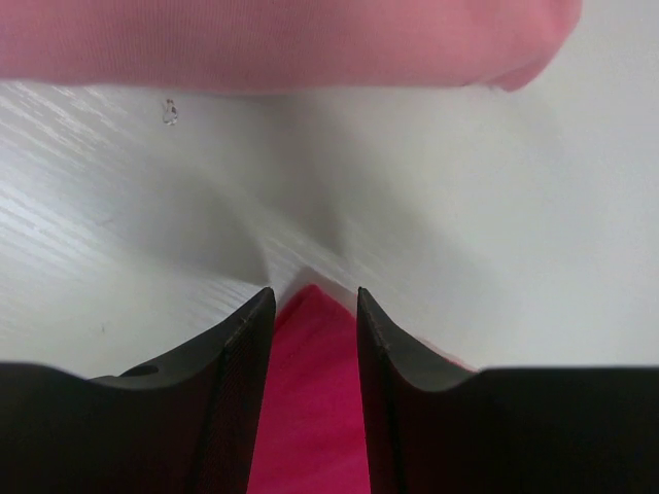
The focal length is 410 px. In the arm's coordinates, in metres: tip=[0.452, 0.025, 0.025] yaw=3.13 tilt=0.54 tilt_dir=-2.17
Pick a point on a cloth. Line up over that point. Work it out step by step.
Cloth: pixel (207, 45)
Where the gripper would land: (304, 280)
Error right in the image ≈ -0.028 m
Error up in the image ≈ 0.083 m
Image right, in the arm's axes = (cos(yaw), sin(yaw)) = (cos(3.13), sin(3.13)) = (-1.000, 0.012)
Image up, in the arm's axes = (-sin(yaw), cos(yaw)) = (-0.012, -1.000)
Move = error right × image right + error up × image up = -0.028 × (-1.000, 0.012) + 0.083 × (-0.012, -1.000) = (0.027, -0.083) m
New position = tip + move = (0.452, 0.025) + (0.027, -0.083) = (0.479, -0.058) m
Length of the move = √(0.027² + (-0.083)²) = 0.087 m
Already lined up (within 0.02 m)? 0.087 ≥ 0.02, so no
